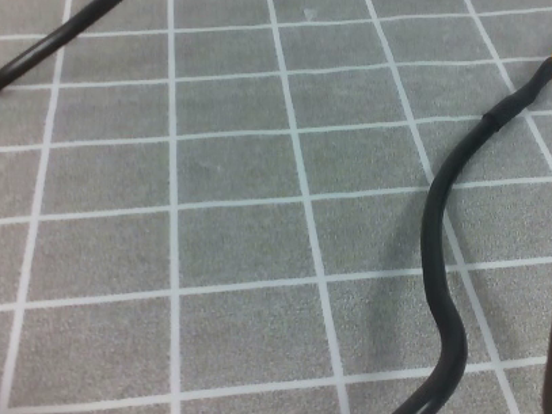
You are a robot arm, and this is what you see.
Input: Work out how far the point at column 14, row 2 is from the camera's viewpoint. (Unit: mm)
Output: Approx. 404 millimetres
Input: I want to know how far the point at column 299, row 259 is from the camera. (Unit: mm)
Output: Approx. 279 millimetres
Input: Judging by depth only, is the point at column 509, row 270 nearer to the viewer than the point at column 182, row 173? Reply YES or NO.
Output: YES
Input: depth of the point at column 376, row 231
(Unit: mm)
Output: Approx. 285 millimetres
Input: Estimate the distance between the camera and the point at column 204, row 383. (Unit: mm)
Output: Approx. 250 millimetres
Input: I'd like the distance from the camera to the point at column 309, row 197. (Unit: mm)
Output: Approx. 300 millimetres
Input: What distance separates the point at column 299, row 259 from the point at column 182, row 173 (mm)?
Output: Approx. 64 millimetres
